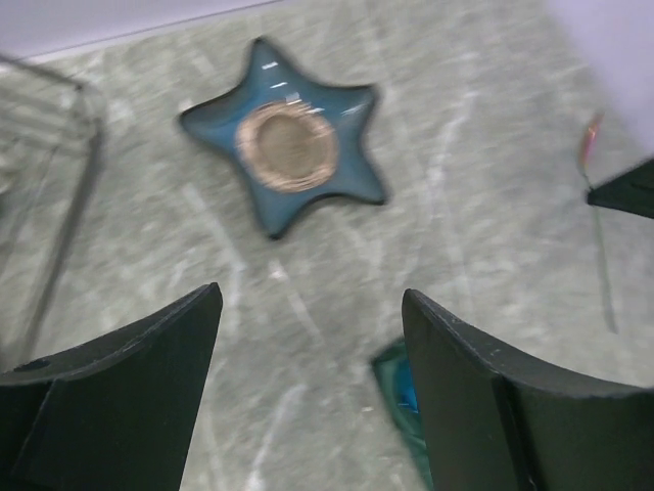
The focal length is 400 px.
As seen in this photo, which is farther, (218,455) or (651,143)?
(651,143)

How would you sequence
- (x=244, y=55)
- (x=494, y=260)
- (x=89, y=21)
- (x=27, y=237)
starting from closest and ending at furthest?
(x=27, y=237) → (x=89, y=21) → (x=244, y=55) → (x=494, y=260)

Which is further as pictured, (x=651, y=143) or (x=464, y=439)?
(x=651, y=143)

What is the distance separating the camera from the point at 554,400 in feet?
0.163

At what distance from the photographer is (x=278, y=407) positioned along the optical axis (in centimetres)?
36.7

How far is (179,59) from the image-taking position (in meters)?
0.425

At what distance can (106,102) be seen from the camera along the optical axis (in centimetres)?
39.1

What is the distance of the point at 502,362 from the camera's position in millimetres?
80

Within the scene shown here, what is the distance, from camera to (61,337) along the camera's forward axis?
1.086 ft

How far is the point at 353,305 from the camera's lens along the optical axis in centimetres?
41.3

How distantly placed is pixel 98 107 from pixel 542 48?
0.620 meters

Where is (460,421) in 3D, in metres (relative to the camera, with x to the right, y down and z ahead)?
(0.029, 0.037, 0.084)

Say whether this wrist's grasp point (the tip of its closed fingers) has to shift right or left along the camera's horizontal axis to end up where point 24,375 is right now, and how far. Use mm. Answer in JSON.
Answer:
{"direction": "left", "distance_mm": 44}

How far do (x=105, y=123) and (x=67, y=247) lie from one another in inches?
4.98

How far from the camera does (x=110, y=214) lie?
366mm

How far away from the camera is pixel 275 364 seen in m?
0.376

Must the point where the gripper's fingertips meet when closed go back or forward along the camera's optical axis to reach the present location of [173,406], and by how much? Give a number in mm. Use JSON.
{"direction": "back", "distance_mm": 44}

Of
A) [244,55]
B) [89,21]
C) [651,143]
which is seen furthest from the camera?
[651,143]

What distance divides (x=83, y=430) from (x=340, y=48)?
20.13 inches

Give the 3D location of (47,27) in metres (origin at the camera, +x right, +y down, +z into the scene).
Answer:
(-0.259, -0.205, 0.368)

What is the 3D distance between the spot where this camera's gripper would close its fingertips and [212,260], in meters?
0.255

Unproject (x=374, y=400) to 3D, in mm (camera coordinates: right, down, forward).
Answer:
(48, 151, 395)

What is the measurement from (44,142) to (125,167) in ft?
0.236

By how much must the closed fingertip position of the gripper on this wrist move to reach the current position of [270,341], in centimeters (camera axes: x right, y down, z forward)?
(-4.7, 7.1, 23.1)

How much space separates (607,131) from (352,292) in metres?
0.497

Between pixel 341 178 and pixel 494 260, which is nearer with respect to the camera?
pixel 341 178

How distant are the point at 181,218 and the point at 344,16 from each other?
0.336 metres
